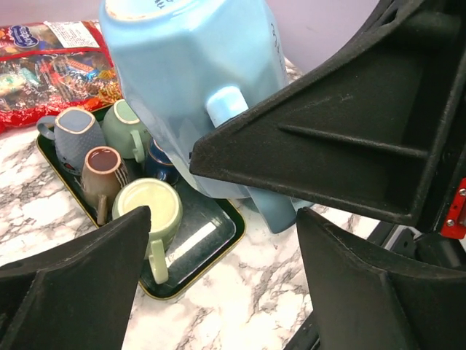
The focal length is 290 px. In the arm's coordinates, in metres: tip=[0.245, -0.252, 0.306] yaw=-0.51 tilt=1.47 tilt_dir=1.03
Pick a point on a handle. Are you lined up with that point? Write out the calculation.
Handle: at (157, 262)
Where the gripper would land if it went straight down: (222, 214)
Offset right in the image ≈ -0.018 m
Offset up in the image ≈ 0.041 m, ignoring height (the point only appears below the landing spot because of the viewpoint)
Image right, in the arm's axes = (cos(yaw), sin(yaw)) = (cos(-0.51), sin(-0.51)) = (0.873, -0.488)
Image up, in the arm's axes = (-sin(yaw), cos(yaw)) = (0.488, 0.873)
Move = offset right × image right + offset up × image up = -0.018 × (0.873, -0.488) + 0.041 × (0.488, 0.873) = (0.004, 0.045) m
New position = tip + move = (0.245, -0.252) + (0.004, 0.045) = (0.249, -0.207) m
Distance to move = √(0.004² + 0.045²) = 0.045 m
Lined up (within 0.02 m)? 0.045 ≥ 0.02, so no
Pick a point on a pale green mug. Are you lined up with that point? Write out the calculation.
Pale green mug: at (127, 135)
Where the gripper would land if it went straight down: (222, 214)
Offset right in the image ≈ -0.092 m
Offset up in the image ≈ 0.229 m
Image right, in the arm's axes = (cos(yaw), sin(yaw)) = (cos(-0.51), sin(-0.51)) = (0.873, -0.488)
Image up, in the arm's axes = (-sin(yaw), cos(yaw)) = (0.488, 0.873)
Move = offset right × image right + offset up × image up = -0.092 × (0.873, -0.488) + 0.229 × (0.488, 0.873) = (0.031, 0.245) m
New position = tip + move = (0.245, -0.252) + (0.031, 0.245) = (0.276, -0.007) m
Distance to move = √(0.031² + 0.245²) = 0.247 m
Lined up (within 0.02 m)? 0.247 ≥ 0.02, so no
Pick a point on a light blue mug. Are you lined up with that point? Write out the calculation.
Light blue mug: at (180, 51)
Where the gripper would land if it went straight down: (222, 214)
Offset right in the image ≈ -0.036 m
Offset up in the image ≈ 0.023 m
Image right, in the arm's axes = (cos(yaw), sin(yaw)) = (cos(-0.51), sin(-0.51)) = (0.873, -0.488)
Image up, in the arm's axes = (-sin(yaw), cos(yaw)) = (0.488, 0.873)
Move = offset right × image right + offset up × image up = -0.036 × (0.873, -0.488) + 0.023 × (0.488, 0.873) = (-0.020, 0.038) m
New position = tip + move = (0.245, -0.252) + (-0.020, 0.038) = (0.225, -0.214) m
Distance to move = √((-0.020)² + 0.038²) = 0.043 m
Lined up (within 0.02 m)? 0.043 ≥ 0.02, so no
